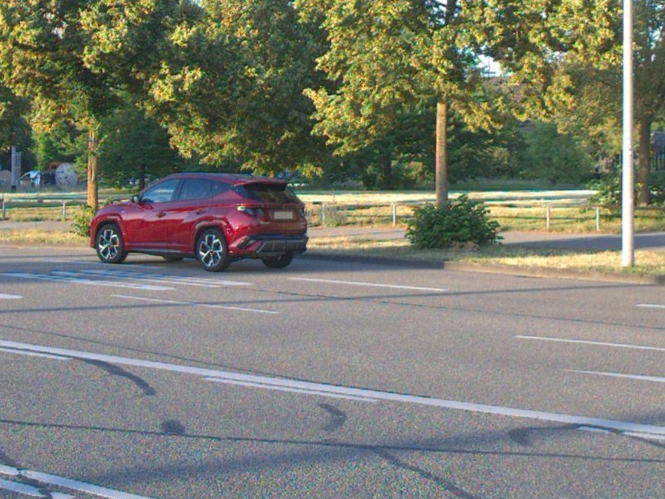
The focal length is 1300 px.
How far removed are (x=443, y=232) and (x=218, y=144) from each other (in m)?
15.5

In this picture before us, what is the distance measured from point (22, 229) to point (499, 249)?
649 inches

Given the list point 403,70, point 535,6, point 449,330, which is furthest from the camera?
point 403,70

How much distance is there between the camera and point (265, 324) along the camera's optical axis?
1398 cm

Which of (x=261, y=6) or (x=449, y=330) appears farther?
(x=261, y=6)

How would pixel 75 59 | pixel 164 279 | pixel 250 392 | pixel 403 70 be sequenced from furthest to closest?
1. pixel 75 59
2. pixel 403 70
3. pixel 164 279
4. pixel 250 392

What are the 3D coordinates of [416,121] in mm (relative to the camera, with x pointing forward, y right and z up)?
(65056, 4175, 6100)

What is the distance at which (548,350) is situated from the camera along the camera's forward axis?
40.4 ft

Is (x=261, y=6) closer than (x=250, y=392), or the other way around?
(x=250, y=392)

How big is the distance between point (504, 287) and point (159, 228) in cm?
682

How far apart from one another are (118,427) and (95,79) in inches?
1015

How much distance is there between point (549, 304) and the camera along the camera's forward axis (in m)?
17.1

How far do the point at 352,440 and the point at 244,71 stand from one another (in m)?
25.5

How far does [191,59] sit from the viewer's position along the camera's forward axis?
32.5 m

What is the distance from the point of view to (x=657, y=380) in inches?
415

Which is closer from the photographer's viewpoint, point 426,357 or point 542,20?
point 426,357

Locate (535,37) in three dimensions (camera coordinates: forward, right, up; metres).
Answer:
(25.42, 3.91, 3.93)

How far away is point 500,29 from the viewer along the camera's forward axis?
25525 millimetres

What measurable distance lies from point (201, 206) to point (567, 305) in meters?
7.70

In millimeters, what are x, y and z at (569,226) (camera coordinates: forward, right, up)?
(33134, 5855, 574)

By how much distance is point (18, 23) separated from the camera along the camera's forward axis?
30209mm

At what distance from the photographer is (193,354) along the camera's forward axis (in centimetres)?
1139

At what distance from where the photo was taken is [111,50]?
30524 mm
